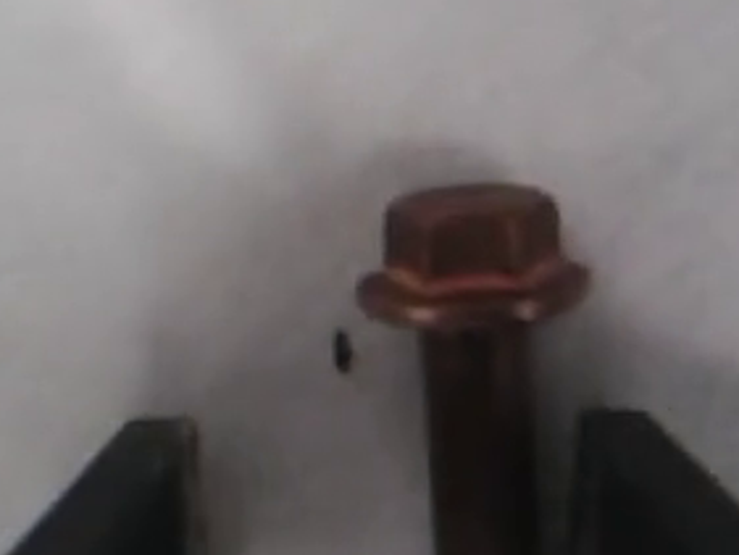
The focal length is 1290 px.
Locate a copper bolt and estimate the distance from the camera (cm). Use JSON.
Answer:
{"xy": [479, 451], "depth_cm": 11.9}

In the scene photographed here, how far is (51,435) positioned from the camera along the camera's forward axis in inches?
5.11

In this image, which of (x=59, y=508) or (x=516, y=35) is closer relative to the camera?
(x=59, y=508)

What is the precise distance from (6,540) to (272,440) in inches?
1.09

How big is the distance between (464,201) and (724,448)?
0.04 m

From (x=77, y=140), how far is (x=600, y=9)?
0.05 metres

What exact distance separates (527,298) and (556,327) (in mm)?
13

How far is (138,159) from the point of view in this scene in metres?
0.12

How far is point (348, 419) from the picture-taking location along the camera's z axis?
13.0 centimetres

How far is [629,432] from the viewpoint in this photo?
0.11 metres

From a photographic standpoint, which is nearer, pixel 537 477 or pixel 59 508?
pixel 59 508

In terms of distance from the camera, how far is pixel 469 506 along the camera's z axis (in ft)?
0.40

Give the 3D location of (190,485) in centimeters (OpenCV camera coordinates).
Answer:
(-1.5, 1.7, 11.1)

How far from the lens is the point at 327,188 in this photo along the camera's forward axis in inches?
4.93

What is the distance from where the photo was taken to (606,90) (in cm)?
12.2

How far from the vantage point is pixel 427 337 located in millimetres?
120

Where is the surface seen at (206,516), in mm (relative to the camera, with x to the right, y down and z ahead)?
(-16, 23, 132)
